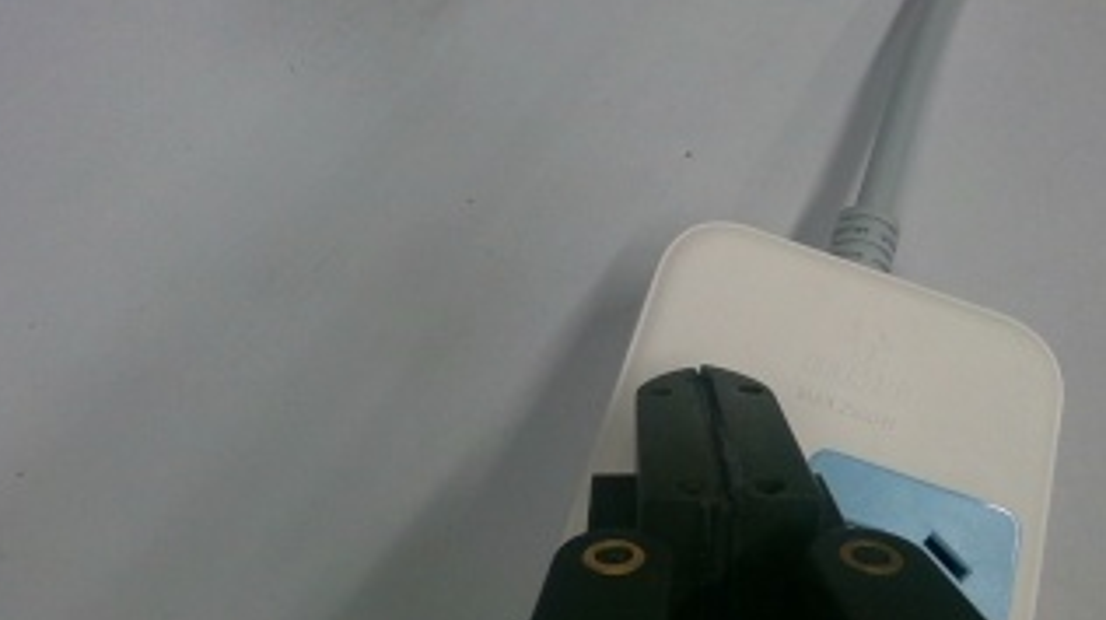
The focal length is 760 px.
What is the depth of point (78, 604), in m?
0.127
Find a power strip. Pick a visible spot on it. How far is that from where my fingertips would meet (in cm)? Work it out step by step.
Where the fingertips would meet: at (695, 436), depth ≈ 11.4 cm
Power strip: at (915, 383), depth ≈ 12.2 cm
Ahead = object depth - fingertip depth = 12.2 - 11.4 = 0.8 cm
Right of the fingertips ≈ 3.6 cm
Down from the fingertips ≈ -0.8 cm
Straight-line distance = √(ahead² + right² + down²) = √(0.8² + 3.6² + (-0.8)²) = 3.8 cm
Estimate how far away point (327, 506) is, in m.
0.135
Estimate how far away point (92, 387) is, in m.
0.137
